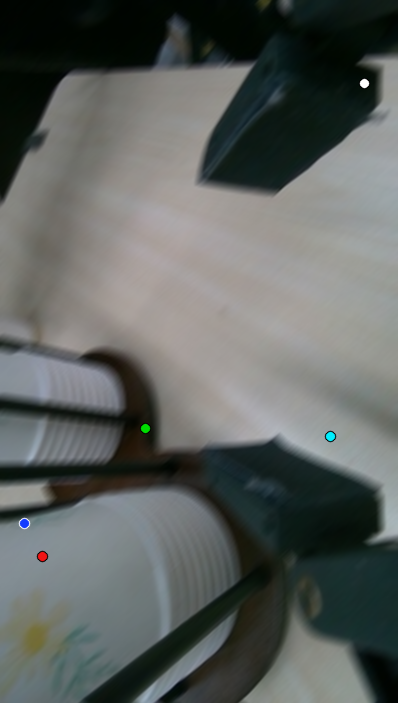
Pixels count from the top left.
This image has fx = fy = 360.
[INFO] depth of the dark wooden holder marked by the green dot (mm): 205
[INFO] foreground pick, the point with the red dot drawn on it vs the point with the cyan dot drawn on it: point with the red dot drawn on it
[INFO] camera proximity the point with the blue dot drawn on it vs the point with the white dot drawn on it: point with the white dot drawn on it
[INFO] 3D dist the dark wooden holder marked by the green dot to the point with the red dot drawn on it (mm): 104
